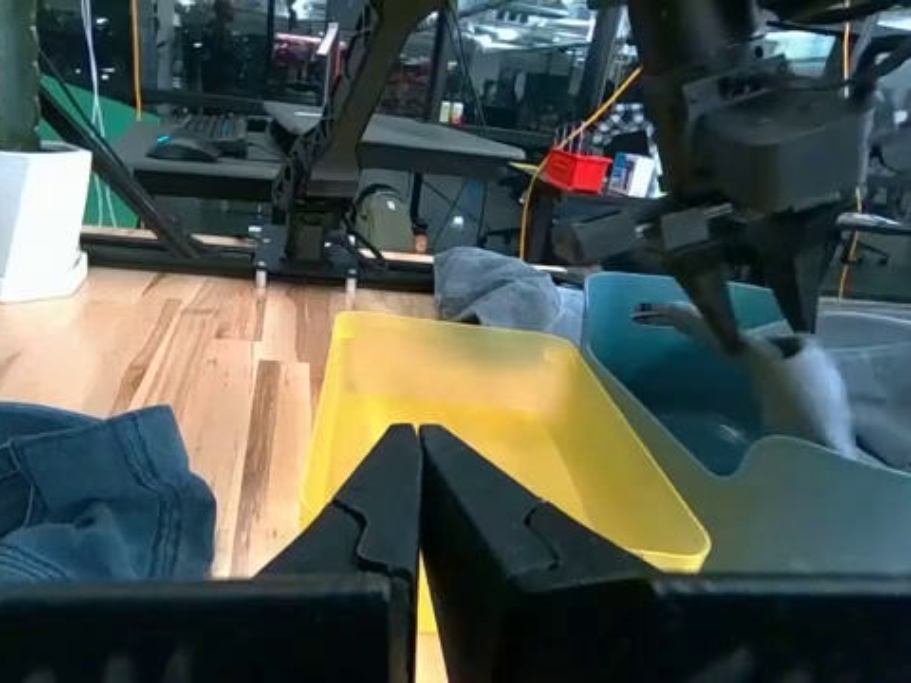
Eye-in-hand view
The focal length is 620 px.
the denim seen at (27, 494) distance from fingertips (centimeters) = 27.4
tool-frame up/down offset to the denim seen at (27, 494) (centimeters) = 12.4 down
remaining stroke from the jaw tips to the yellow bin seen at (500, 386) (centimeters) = 35.9
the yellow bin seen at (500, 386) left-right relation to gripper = right
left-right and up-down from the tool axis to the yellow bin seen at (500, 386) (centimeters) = 9.9 right; 15.3 down
